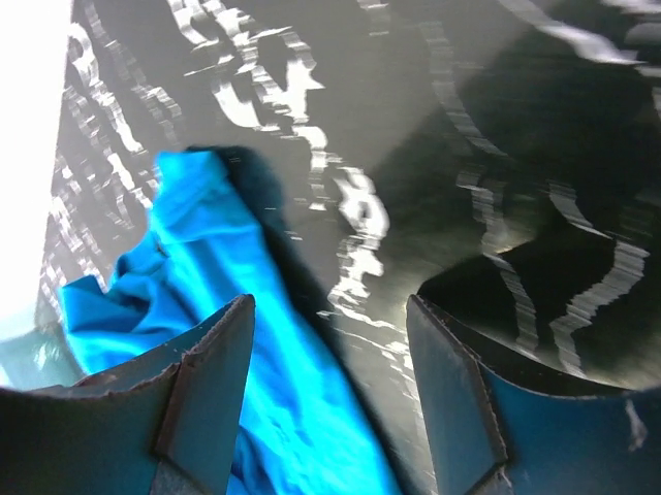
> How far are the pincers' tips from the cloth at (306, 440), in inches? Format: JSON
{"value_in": 4.4}
